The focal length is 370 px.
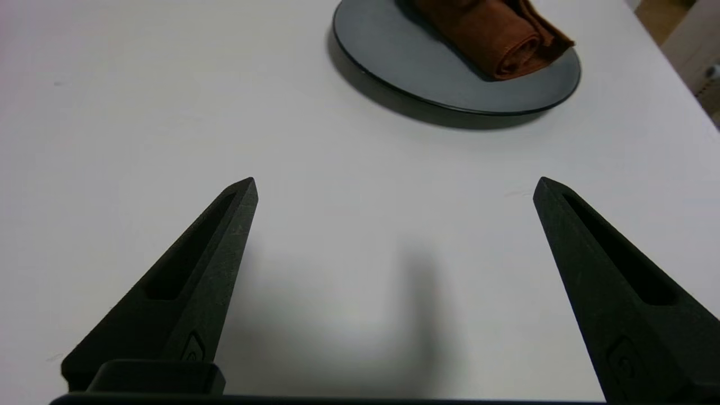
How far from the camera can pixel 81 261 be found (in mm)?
187

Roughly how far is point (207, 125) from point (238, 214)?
0.179 metres

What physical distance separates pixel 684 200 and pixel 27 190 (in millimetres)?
447

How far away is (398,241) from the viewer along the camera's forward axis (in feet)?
0.725

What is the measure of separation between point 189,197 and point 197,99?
3.96 inches

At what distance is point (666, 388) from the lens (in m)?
0.068

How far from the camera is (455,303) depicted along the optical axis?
0.200m

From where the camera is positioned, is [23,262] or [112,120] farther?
[112,120]

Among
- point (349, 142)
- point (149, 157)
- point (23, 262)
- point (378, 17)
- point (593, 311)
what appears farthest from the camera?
point (378, 17)

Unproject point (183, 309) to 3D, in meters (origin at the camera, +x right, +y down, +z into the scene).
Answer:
(-0.037, 0.021, 0.075)

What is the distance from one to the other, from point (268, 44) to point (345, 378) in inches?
11.87

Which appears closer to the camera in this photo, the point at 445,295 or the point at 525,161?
the point at 445,295

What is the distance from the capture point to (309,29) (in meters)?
0.369

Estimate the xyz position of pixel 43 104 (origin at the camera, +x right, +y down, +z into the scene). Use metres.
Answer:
(-0.224, -0.072, 0.255)

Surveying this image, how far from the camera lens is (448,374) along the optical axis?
175mm

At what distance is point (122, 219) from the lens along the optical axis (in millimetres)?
205

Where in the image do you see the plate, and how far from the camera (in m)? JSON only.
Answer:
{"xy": [405, 55], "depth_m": 0.341}

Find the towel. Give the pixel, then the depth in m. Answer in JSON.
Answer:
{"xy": [494, 30], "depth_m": 0.315}

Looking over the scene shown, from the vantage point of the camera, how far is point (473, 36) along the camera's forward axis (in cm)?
32.8
